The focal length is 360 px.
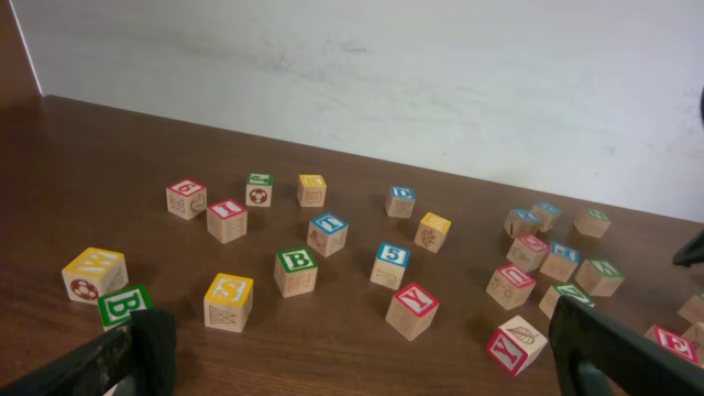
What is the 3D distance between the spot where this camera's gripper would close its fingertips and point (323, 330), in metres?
0.218

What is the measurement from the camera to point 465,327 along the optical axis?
329mm

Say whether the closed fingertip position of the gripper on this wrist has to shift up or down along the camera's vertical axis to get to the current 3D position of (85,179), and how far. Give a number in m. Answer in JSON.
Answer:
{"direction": "up", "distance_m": 0.056}

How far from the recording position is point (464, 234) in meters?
0.467

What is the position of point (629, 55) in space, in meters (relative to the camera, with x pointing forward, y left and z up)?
(0.518, -0.407, 0.210)

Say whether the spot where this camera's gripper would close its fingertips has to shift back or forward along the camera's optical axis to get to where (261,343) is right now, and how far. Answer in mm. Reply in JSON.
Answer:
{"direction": "forward", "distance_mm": 182}

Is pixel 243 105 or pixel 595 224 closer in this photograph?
pixel 595 224

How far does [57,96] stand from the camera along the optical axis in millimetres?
613

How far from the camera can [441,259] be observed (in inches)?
16.26

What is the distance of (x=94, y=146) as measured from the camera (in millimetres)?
488

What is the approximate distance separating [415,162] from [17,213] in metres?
0.528

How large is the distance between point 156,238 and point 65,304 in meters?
0.096

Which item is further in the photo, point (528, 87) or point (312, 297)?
point (528, 87)

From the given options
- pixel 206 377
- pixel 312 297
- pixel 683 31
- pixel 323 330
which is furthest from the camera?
pixel 683 31

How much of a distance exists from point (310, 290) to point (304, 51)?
1.258 ft

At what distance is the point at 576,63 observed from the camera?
1.735 feet

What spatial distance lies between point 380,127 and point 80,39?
0.499 meters

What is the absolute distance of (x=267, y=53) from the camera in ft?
1.820

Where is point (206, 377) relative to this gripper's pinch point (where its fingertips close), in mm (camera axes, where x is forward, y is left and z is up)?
(-10, 34, -10)

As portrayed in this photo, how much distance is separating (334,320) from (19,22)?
2.240ft

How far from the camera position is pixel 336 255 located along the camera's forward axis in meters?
0.384

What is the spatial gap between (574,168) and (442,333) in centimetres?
45.6

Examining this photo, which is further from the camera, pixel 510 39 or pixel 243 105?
pixel 243 105

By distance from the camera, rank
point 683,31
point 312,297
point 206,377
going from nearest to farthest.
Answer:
point 206,377 < point 312,297 < point 683,31

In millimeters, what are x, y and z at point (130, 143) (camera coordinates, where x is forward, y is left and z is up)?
(516, 323, 80)

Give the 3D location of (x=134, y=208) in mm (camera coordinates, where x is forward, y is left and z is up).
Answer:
(391, 240, -11)

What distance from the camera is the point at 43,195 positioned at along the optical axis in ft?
1.254
